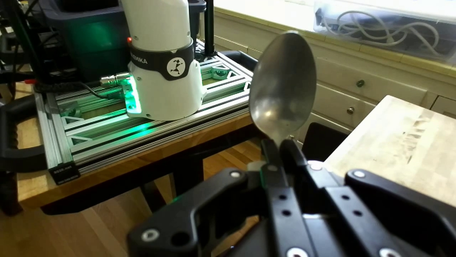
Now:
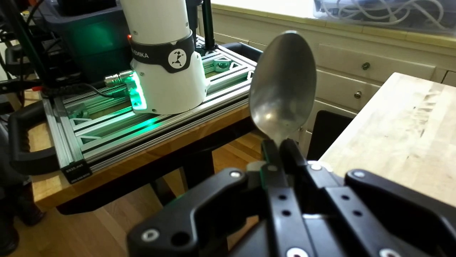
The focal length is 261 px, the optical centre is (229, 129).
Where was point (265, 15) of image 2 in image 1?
[266, 24]
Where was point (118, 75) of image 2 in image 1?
[114, 76]
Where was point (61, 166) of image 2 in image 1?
[49, 166]
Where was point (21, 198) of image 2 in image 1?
[4, 187]
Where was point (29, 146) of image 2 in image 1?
[17, 142]
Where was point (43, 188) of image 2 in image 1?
[29, 187]
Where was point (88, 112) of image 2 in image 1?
[81, 111]
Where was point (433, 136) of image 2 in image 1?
[419, 163]
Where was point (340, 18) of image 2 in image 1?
[339, 34]
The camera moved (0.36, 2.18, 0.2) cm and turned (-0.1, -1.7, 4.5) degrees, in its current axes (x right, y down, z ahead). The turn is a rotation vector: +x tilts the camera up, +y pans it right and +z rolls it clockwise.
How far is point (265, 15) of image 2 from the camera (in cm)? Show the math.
Same point in image 1: (266, 24)
Lens distortion: small
With the camera's turn undone = (266, 24) rotated by (0.1, 1.7, -4.5) degrees = (266, 20)
Disparity in y = 20 - 15 = 5 px, too small to triangulate
Depth ~ 130.0 cm
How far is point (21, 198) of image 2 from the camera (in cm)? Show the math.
Same point in image 1: (4, 187)
Lens distortion: small
With the camera's turn undone = (4, 187) rotated by (0.1, 1.7, -4.5) degrees = (22, 202)
Disparity in y = 202 - 198 = 4 px, too small to triangulate
Depth ~ 145.4 cm
